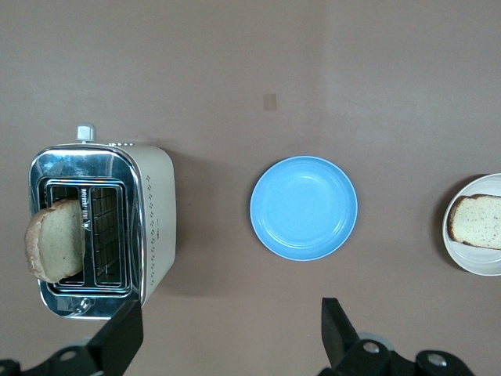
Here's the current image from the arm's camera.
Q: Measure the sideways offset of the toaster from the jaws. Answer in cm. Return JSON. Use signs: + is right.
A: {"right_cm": -16.3}
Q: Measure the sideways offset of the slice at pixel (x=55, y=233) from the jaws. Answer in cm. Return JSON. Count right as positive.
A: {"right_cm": -24.4}
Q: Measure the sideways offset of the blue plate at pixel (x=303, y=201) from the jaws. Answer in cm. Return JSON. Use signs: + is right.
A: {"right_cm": 10.5}
